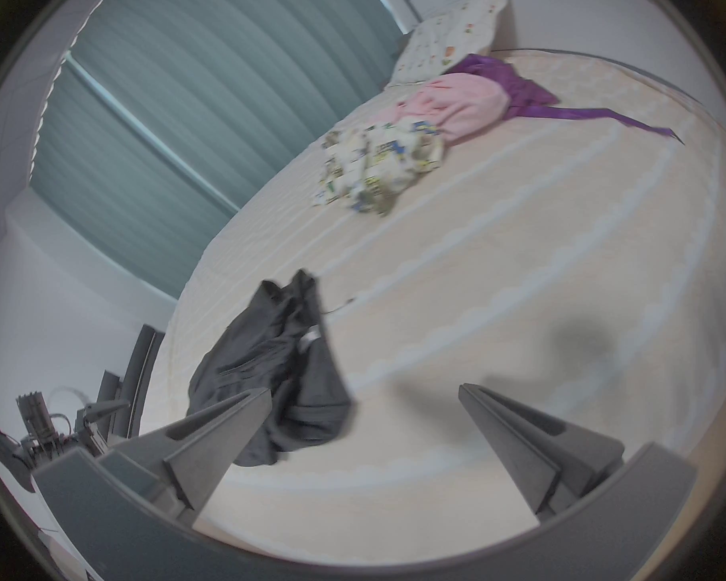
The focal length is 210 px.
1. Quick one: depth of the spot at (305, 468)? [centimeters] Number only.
14.5
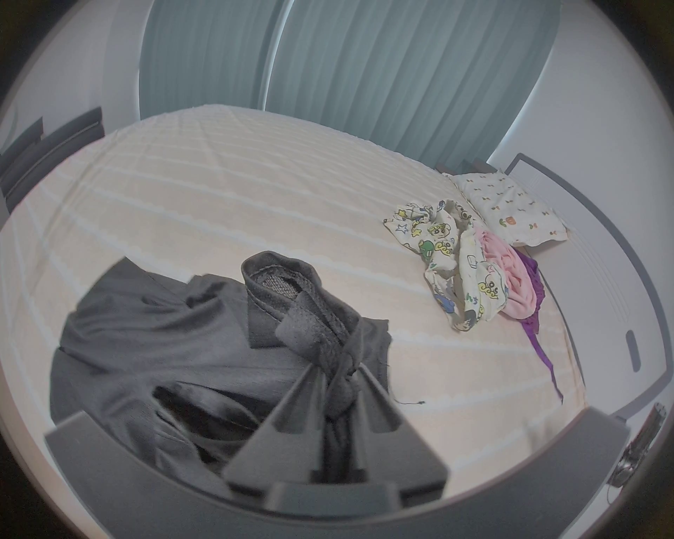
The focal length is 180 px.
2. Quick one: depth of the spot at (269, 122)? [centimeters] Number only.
62.8
